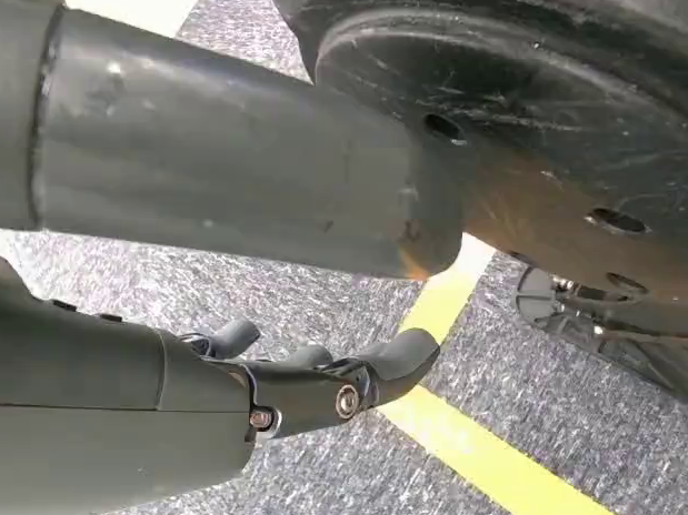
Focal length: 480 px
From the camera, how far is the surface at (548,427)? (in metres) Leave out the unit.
0.606
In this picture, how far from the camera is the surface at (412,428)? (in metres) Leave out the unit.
0.683
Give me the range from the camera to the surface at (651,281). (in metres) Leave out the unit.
0.107
